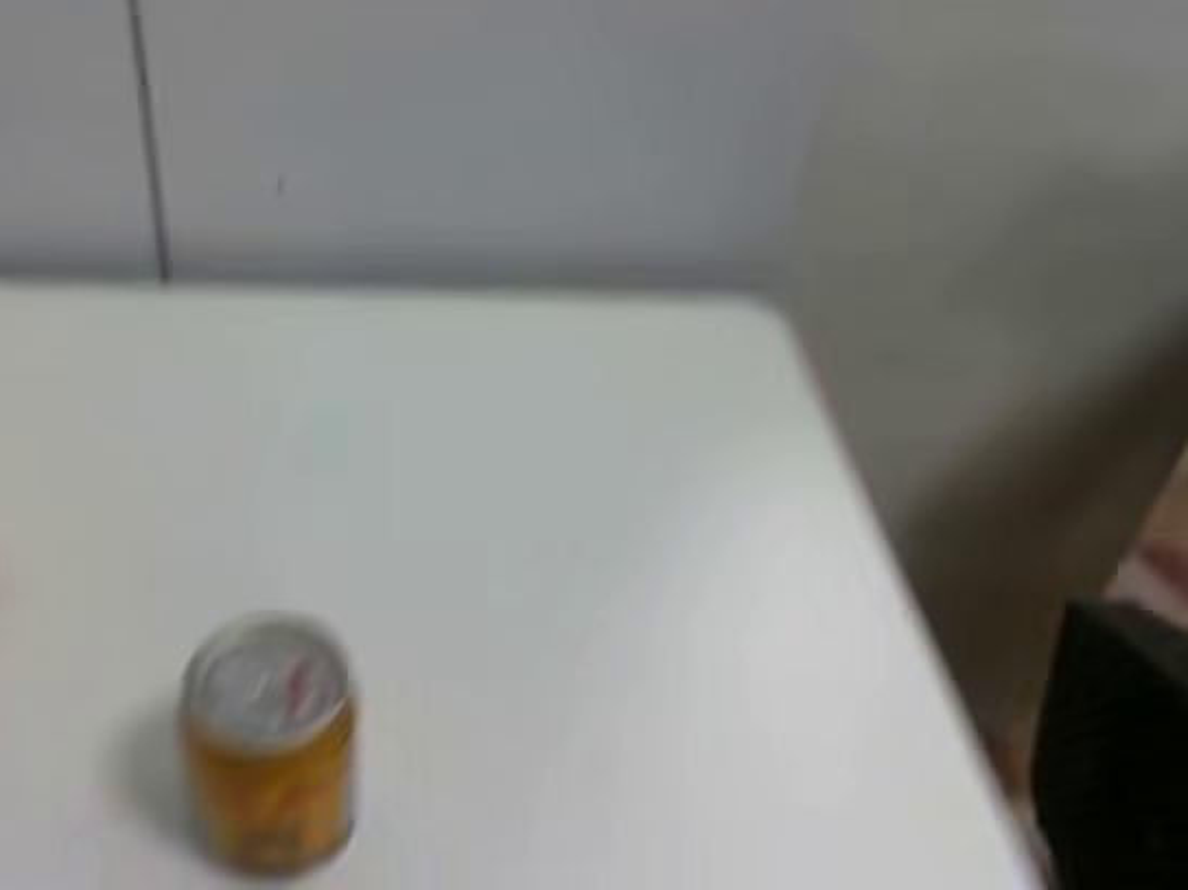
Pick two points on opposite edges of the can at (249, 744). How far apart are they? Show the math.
True size ≈ 5.9 cm
Opposite edges: (184, 744), (353, 744)
Apparent size = 353 − 184 = 169 px
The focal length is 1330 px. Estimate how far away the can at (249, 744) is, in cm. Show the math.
Distance from the camera = focal length × true size ÷ apparent size = 1330 × 5.9 ÷ 169 = 46.4 cm
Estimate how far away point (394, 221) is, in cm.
84.7
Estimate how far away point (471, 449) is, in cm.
72.1
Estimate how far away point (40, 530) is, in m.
0.643
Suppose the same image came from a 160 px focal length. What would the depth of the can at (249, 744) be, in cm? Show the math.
Distance from the camera = focal length × true size ÷ apparent size = 160 × 5.9 ÷ 169 = 5.6 cm
